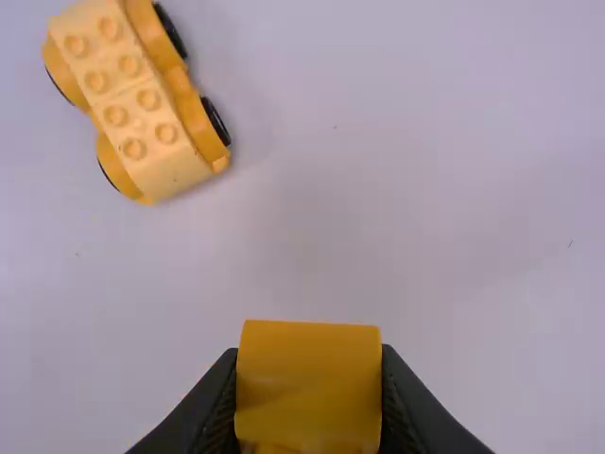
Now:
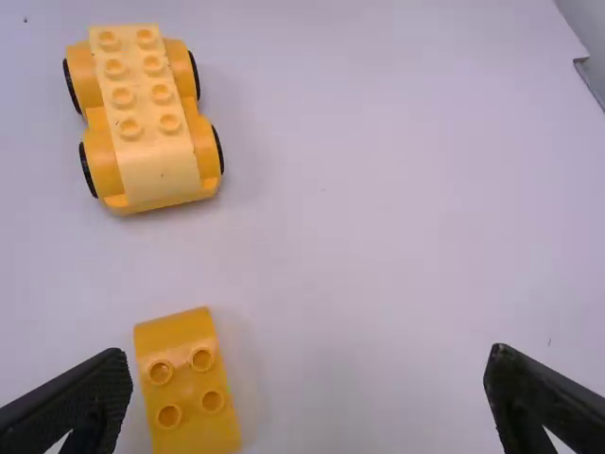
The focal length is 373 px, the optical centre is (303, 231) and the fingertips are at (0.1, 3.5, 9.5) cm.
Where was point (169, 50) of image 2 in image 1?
[133, 15]
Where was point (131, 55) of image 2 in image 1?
[104, 58]
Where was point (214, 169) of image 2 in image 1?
[218, 149]
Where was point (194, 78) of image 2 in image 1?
[171, 42]
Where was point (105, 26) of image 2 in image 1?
[65, 26]
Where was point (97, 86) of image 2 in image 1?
[86, 99]
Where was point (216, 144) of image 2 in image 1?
[211, 124]
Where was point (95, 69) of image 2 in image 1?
[76, 81]
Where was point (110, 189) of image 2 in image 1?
[133, 194]
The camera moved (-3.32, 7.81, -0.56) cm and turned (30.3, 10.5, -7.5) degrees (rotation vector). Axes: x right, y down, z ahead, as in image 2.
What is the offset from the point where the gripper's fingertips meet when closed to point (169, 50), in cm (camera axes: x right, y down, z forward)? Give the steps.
Same point in image 1: (133, 15)
Lens distortion: small
Without the rotation = (133, 15) rotated by (-30.3, -10.5, 7.5) degrees = (93, 202)
Shift in y = 202 - 50 = 152 px
Pixels from centre = 202 - 231 = -29 px
Depth = (focal length * move down - pixels from centre * move ahead) / shift = (373 * 7.81 - (-29) * (-0.56)) / 152 = (2913.13 - 16.24) / 152 = 2896.89 / 152 = 19.1 cm
Right of the camera = (x - centre x) * depth / focal length = (169 - 303) * 19.1 / 373 = -6.9 cm
Down from the camera = (y - centre y) * depth / focal length = (50 - 231) * 19.1 / 373 = -9.3 cm
Offset = (right, down, depth) - fingertips = (-6.9, -9.3, 19.1) - (0.1, 3.5, 9.5) = (-7.0, -12.8, 9.6) cm
Would closing now pinch that exact spot? no
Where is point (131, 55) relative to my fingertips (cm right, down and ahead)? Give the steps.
Same point in image 1: (104, 58)
Lens distortion: small
Without the rotation = (104, 58) rotated by (-30.3, -10.5, 7.5) degrees = (48, 231)
Shift in y = 231 - 55 = 176 px
Pixels from centre = 231 - 231 = 0 px
Depth = (focal length * move down - pixels from centre * move ahead) / shift = (373 * 7.81 - 0 * (-0.56)) / 176 = (2913.13 - 0) / 176 = 2913.13 / 176 = 16.6 cm
Right of the camera = (x - centre x) * depth / focal length = (131 - 303) * 16.6 / 373 = -7.7 cm
Down from the camera = (y - centre y) * depth / focal length = (55 - 231) * 16.6 / 373 = -7.8 cm
Offset = (right, down, depth) - fingertips = (-7.7, -7.8, 16.6) - (0.1, 3.5, 9.5) = (-7.8, -11.3, 7.1) cm
Would closing now pinch that exact spot? no
